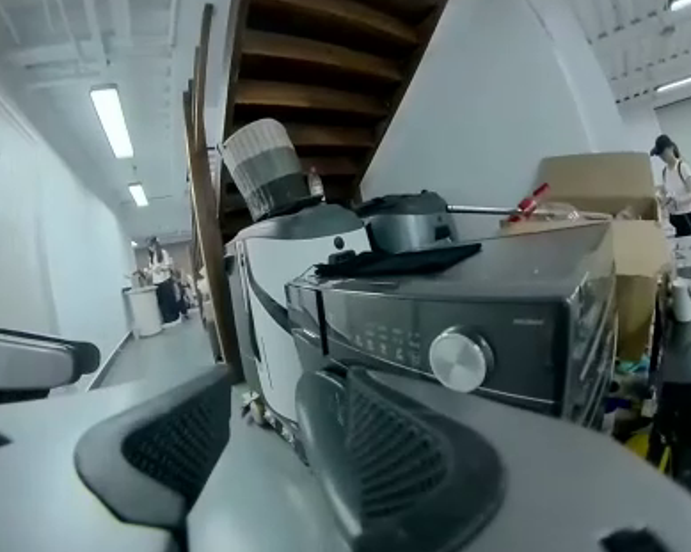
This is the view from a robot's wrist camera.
In this image, the depth of the point at (180, 217) is roughly 3.90 m.
In this image, the depth of the point at (459, 112) is roughly 1.48 m.
In this image, the depth of the point at (443, 96) is roughly 1.50 m.
In this image, the depth of the point at (109, 158) is roughly 2.31 m.
In this image, the depth of the point at (70, 290) is roughly 1.51 m.
In this image, the depth of the point at (96, 309) is roughly 2.08 m.
Along the camera's viewing axis, the point at (340, 357) is 0.49 m out.
The real-world distance between the point at (443, 96) and the point at (70, 290) is approximately 3.18 m.
